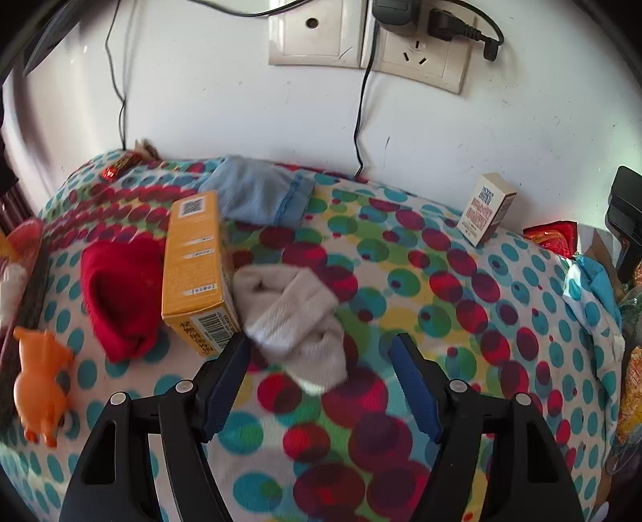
proximity winner the surface at column 458, row 230 vs the surface at column 339, row 455: the surface at column 339, row 455
the surface at column 449, row 362 vs the surface at column 344, row 252 nearer: the surface at column 449, row 362
measured distance the surface at column 449, row 362 to the surface at column 386, row 452: 6.6cm
camera-to-surface at column 244, row 428 distance: 10.4cm
